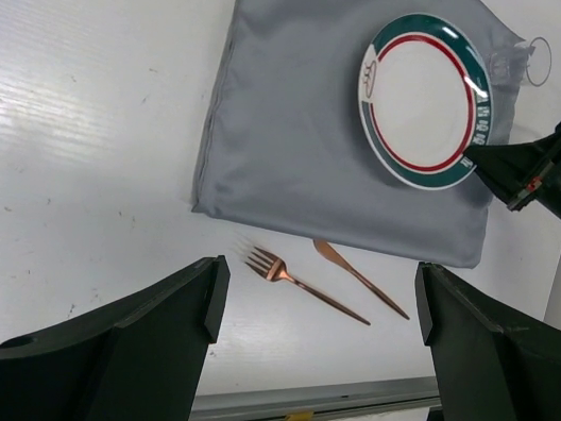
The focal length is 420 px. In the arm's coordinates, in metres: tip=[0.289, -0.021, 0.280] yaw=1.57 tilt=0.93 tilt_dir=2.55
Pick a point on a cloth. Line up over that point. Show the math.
Cloth: pixel (287, 165)
Going straight down, the gripper lands at: (145, 203)
Error right in the picture: about 0.139 m
Error up in the picture: about 0.032 m
Picture right, in the arm's axes = (cos(yaw), sin(yaw)) = (cos(1.57), sin(1.57)) = (0.001, 1.000)
Picture up, in the arm's axes = (-sin(yaw), cos(yaw)) = (-1.000, 0.001)
Move = error right * picture right + error up * picture up = 0.139 * (0.001, 1.000) + 0.032 * (-1.000, 0.001) = (-0.032, 0.139) m
New position = tip + move = (0.289, -0.021) + (-0.032, 0.139) = (0.257, 0.118) m
Length of the move = sqrt((-0.032)^2 + 0.139^2) = 0.143 m
Lined up before moving (within 0.02 m)? 0.143 >= 0.02, so no
